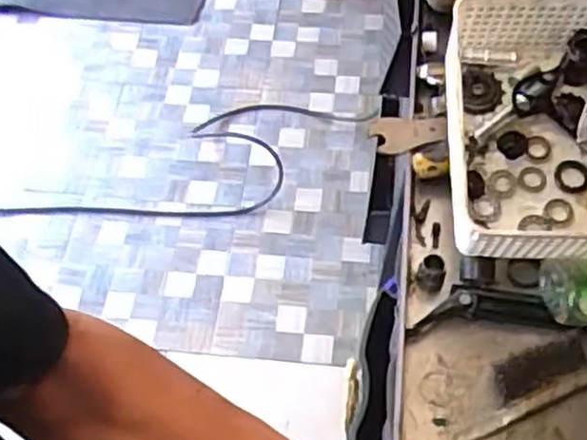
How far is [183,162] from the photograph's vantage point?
6.097 feet

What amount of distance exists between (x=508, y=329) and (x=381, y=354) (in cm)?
28.3

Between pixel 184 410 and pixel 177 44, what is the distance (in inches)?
70.38

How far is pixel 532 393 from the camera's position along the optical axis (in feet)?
1.97

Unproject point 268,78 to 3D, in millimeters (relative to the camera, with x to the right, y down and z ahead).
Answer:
(-69, -390, 2022)

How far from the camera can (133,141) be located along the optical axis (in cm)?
190.0

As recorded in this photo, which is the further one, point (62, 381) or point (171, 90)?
point (171, 90)

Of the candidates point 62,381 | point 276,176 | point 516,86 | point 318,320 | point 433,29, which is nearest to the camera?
point 62,381

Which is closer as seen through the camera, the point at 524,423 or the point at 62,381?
the point at 62,381

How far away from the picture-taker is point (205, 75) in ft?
6.63

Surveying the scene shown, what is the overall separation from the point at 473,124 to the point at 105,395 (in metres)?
0.46

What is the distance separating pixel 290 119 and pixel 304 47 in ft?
0.92

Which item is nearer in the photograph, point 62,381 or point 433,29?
point 62,381

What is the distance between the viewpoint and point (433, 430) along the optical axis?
1.981 ft

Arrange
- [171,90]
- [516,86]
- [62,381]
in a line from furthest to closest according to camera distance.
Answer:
[171,90], [516,86], [62,381]

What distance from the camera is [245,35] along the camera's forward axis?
210.8 cm

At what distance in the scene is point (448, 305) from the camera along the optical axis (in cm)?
64.7

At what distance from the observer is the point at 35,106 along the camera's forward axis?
79.11 inches

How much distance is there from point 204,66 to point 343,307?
84.4cm

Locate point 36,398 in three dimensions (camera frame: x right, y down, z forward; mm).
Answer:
(-148, 103, 416)

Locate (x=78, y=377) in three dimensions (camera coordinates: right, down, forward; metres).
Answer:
(-0.124, 0.091, 0.418)

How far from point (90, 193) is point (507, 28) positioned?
4.326ft

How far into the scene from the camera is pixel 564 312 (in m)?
0.62
